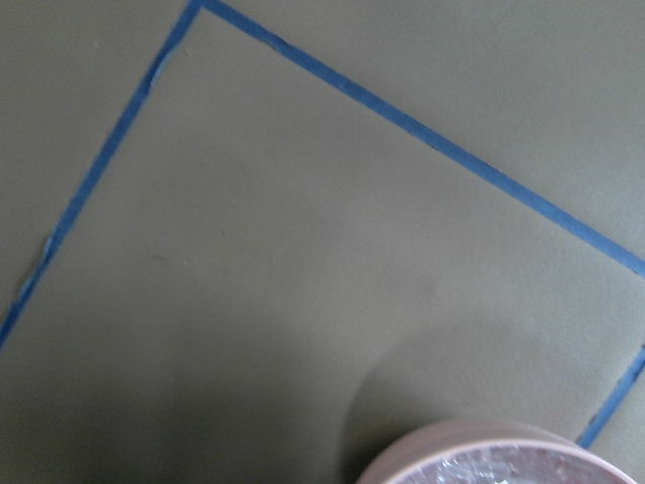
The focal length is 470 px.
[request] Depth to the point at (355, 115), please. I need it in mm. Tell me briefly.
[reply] The point at (355, 115) appears at a camera distance of 324 mm.
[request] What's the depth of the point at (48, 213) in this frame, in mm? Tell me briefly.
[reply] The distance from the camera to the point at (48, 213) is 334 mm.
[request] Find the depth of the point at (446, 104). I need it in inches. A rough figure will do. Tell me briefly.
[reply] The point at (446, 104) has a depth from the camera of 13 in.
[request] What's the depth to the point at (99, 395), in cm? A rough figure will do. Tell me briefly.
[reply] Measured from the camera, the point at (99, 395) is 34 cm away.
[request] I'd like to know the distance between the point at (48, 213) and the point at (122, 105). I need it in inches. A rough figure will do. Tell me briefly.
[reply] Measured point to point, the point at (48, 213) and the point at (122, 105) are 4 in apart.
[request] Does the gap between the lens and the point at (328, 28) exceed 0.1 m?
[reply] Yes
